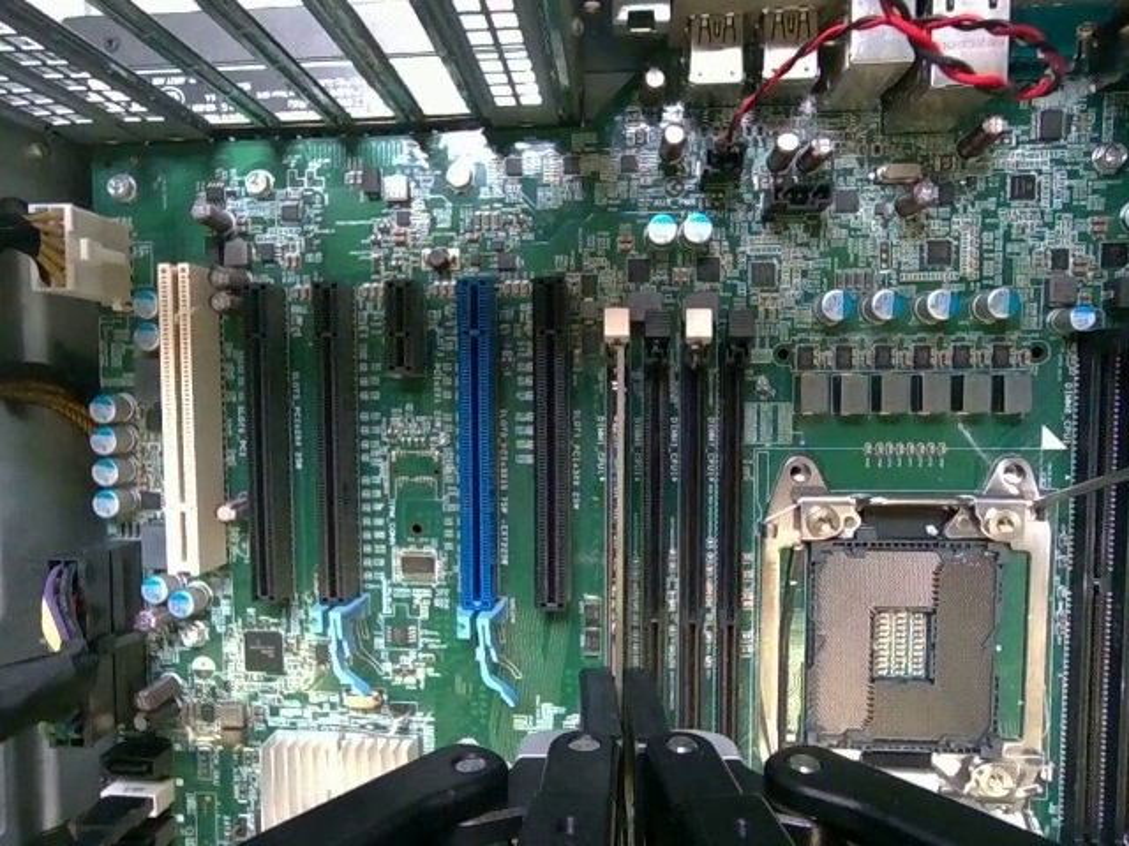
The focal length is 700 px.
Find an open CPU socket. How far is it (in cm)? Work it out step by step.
Position in the image: (905, 635)
Edges: (761, 630), (1045, 635)
Apparent size = √((1045 − 761)² + (635 − 630)²) = 284 px
Actual size ≈ 7.6 cm
Depth = focal length × actual size / apparent size = 700 × 7.6 / 284 = 18.7 cm
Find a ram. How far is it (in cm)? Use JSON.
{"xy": [616, 457], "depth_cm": 18.9}
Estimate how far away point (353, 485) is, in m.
0.20
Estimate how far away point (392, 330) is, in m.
0.19
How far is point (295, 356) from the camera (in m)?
0.20
